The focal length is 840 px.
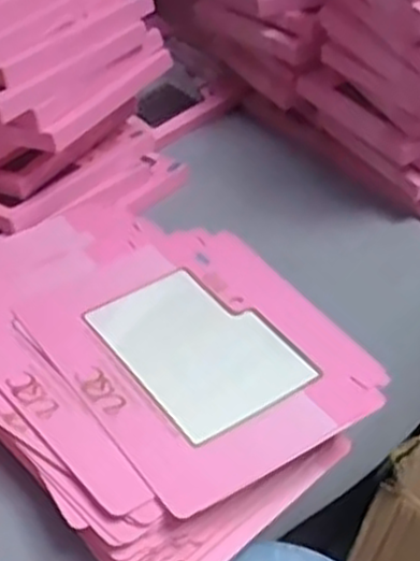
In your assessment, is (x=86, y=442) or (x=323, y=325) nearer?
(x=86, y=442)

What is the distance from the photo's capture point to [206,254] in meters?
0.69

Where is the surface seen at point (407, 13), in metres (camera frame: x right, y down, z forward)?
(0.155, -0.206, 0.676)

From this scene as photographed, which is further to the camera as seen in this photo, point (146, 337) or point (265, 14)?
point (265, 14)

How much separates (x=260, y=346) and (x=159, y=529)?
161mm

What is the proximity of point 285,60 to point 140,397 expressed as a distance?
17.24 inches

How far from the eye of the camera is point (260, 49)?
91.3 cm

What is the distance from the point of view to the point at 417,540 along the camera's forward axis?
0.64m

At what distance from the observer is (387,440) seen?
0.72m

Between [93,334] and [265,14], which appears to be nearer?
[93,334]

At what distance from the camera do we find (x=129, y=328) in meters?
0.62

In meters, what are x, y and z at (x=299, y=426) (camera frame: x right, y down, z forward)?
(0.059, 0.096, 0.545)

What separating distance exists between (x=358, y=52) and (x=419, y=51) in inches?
4.76

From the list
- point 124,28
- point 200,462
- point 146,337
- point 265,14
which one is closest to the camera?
point 200,462

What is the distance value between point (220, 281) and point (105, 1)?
291mm

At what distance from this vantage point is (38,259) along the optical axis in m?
0.70

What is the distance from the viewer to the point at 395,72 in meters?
0.74

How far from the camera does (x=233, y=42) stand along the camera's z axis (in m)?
0.96

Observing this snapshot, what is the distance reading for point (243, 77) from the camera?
96.7cm

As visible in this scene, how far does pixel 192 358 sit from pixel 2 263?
19.6 centimetres

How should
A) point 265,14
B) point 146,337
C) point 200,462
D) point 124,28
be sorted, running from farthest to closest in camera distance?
point 265,14 → point 124,28 → point 146,337 → point 200,462

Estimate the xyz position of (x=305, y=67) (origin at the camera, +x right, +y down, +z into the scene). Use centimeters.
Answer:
(9.4, -20.6, 84.6)

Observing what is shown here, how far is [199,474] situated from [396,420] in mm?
264
